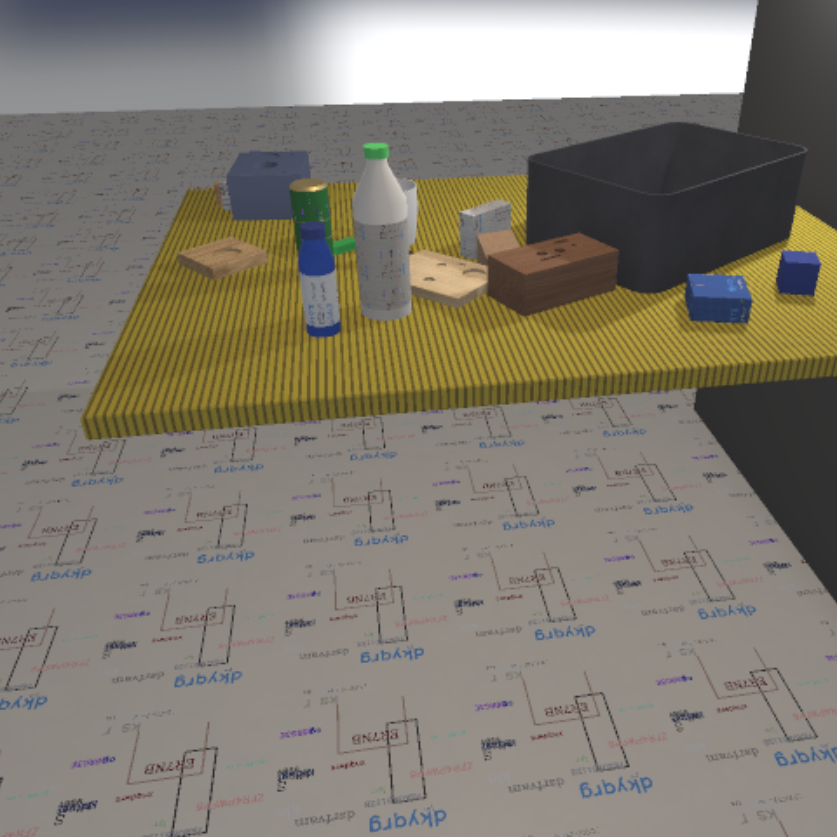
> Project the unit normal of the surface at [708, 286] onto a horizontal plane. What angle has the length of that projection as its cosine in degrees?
About 90°.
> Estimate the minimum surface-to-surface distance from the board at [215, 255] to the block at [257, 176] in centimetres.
About 13.5 centimeters.
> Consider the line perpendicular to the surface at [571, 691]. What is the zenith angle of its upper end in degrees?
About 0°.
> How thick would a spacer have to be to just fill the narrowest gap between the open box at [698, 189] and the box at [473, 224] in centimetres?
About 2.4 centimeters.
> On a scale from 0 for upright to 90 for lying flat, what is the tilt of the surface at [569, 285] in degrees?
About 0°.
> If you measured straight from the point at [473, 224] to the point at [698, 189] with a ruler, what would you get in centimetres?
About 33.3 centimeters.
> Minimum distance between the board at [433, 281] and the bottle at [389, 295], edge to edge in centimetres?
About 2.4 centimeters.
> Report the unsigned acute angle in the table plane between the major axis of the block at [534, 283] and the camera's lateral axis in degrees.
About 30°.
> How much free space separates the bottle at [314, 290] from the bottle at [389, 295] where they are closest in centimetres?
About 4.2 centimeters.
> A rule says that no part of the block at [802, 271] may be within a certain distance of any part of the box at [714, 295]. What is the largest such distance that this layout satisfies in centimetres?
About 6.7 centimeters.
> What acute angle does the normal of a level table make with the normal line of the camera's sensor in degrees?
About 58°.
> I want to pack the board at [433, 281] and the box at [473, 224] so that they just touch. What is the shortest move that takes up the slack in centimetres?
About 3.8 centimeters.
